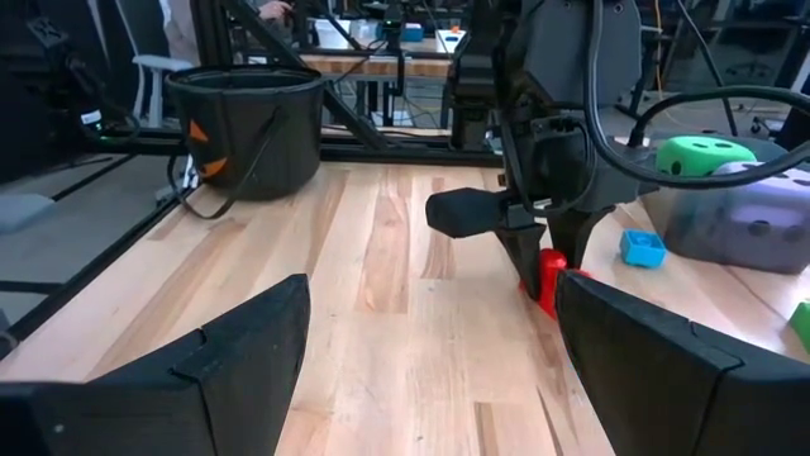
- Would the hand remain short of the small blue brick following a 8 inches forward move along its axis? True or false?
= True.
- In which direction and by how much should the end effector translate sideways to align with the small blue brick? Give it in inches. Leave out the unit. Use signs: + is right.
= +8.6
